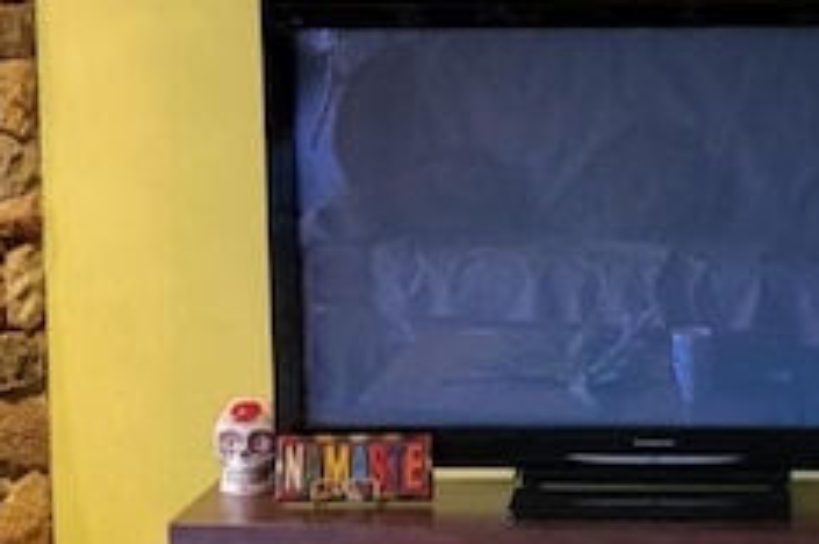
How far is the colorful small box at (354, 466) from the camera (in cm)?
319.5
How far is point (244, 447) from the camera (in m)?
3.227
